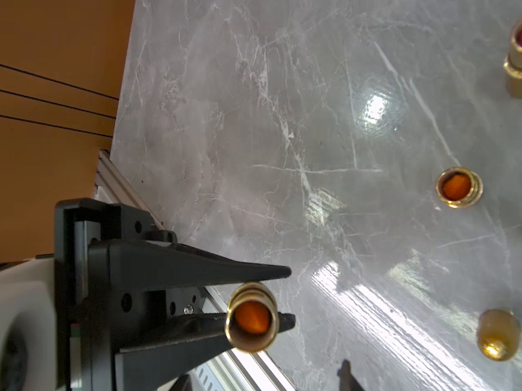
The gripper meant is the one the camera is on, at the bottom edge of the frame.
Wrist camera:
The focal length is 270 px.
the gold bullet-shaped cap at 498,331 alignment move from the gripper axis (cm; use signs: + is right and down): [12.3, 2.1]
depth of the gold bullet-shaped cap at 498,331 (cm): 14.6
